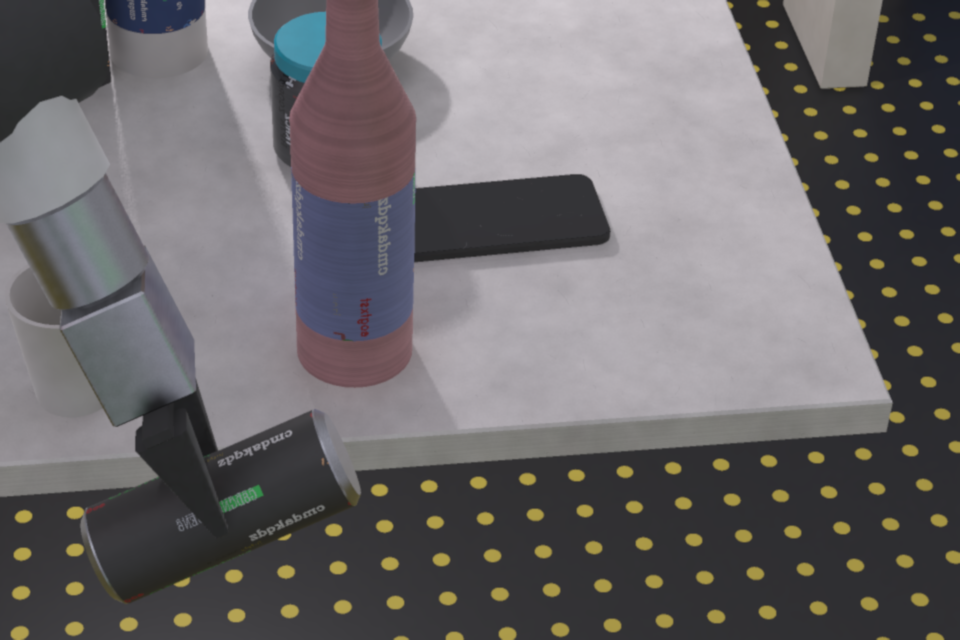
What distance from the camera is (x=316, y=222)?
128.9 centimetres

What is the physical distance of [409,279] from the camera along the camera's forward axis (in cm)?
134.2

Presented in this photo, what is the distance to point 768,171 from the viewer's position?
61.47 inches

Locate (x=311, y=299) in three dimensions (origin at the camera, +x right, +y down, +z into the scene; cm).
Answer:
(-10.6, -1.3, 133.4)

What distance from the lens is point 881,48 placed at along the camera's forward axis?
3.15 m

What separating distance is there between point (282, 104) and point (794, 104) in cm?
164.1

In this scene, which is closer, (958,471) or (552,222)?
(552,222)

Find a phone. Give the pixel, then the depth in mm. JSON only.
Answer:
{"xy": [507, 217], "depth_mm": 1496}

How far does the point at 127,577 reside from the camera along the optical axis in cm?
105.4

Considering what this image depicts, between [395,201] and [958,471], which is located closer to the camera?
[395,201]

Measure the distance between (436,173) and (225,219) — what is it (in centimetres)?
16.0

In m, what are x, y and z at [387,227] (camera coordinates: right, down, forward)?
(-0.056, -0.056, 1.293)

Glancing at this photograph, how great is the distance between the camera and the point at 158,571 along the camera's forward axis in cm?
105.5

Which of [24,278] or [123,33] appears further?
[123,33]

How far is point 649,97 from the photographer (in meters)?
1.63

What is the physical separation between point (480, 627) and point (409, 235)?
3.371 feet

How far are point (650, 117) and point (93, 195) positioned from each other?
703 mm

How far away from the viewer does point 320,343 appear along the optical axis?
1353 mm
